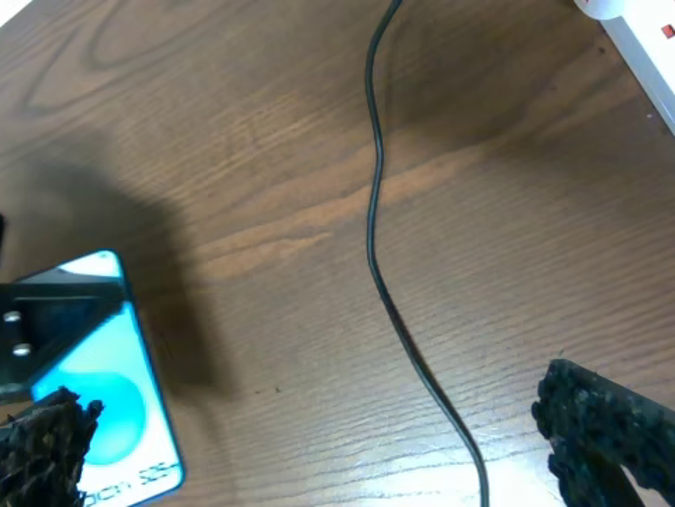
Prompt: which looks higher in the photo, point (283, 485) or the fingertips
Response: The fingertips

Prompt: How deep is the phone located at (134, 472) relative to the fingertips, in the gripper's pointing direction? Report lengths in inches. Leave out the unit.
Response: 5.0

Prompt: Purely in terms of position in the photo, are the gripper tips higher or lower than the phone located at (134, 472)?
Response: Higher

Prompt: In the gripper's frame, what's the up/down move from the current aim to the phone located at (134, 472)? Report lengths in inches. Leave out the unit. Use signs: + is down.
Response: +6.7

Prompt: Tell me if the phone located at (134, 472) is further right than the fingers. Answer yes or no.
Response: No

